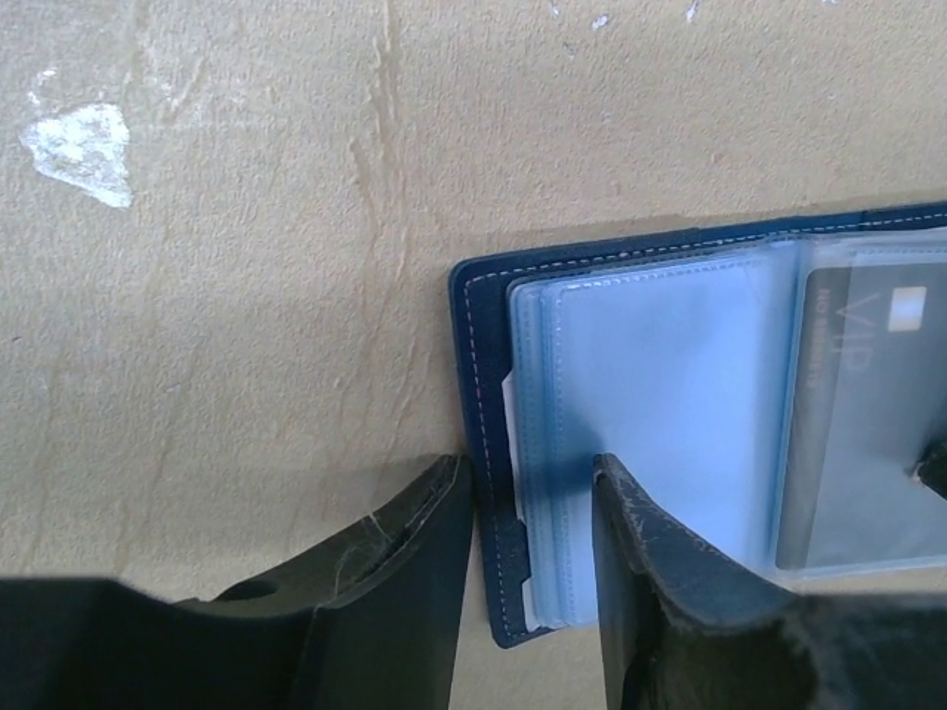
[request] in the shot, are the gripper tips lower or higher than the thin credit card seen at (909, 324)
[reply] In the shot, the gripper tips appear lower than the thin credit card seen at (909, 324).
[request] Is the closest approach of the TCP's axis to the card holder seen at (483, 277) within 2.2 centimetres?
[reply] No.
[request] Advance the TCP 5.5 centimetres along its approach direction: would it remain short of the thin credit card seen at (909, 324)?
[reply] No.
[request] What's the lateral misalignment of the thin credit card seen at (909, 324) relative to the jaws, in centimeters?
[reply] Looks like 9.1 centimetres to the right.
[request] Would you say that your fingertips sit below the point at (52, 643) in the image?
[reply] No.
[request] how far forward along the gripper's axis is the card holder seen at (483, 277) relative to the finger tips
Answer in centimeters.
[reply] Approx. 2.2 centimetres.
